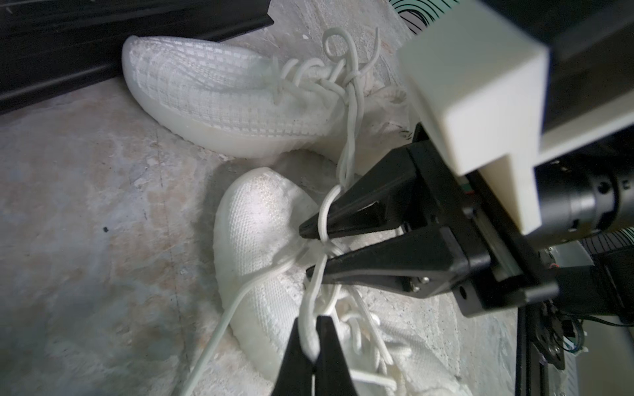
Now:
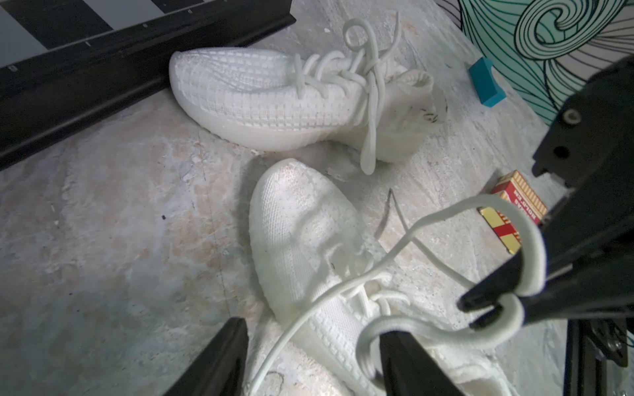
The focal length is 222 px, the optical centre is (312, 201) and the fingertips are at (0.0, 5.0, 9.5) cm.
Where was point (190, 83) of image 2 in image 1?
[148, 74]
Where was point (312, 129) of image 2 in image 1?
[288, 137]
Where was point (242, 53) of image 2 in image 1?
[212, 48]
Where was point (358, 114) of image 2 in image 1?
[336, 125]
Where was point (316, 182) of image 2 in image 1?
[291, 195]
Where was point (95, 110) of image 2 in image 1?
[17, 93]
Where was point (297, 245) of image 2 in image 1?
[268, 264]
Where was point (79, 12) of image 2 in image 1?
out of view
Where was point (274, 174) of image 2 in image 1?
[246, 184]
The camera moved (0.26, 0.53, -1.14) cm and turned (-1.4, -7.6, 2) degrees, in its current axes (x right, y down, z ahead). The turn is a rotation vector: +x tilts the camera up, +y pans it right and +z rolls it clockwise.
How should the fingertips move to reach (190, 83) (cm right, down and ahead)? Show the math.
Same point in image 1: (148, 74)
Lens distortion: small
Without the rotation = (148, 74) rotated by (1.4, 7.6, -2) degrees = (184, 83)
Shift in x = 184 - 190 = -6 px, too small to triangulate
Depth by eye ~ 15.8 cm
Right of the camera ~ -8.7 cm
Down from the camera ~ -7.9 cm
Offset = (right, down, depth) - fingertips = (-8.7, -7.9, 15.8) - (0.0, 5.0, 9.5) = (-8.7, -12.9, 6.3) cm
Would closing now pinch that exact spot? no
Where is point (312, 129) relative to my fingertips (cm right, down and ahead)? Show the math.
Same point in image 1: (288, 137)
Lens distortion: small
Without the rotation = (288, 137) rotated by (1.4, 7.6, -2) degrees = (315, 132)
Shift in x = 315 - 312 = 3 px, too small to triangulate
Depth by eye ~ 18.6 cm
Right of the camera ~ 0.0 cm
Down from the camera ~ -5.7 cm
Offset = (right, down, depth) - fingertips = (0.0, -5.7, 18.6) - (0.0, 5.0, 9.5) = (0.0, -10.7, 9.1) cm
Would closing now pinch that exact spot? no
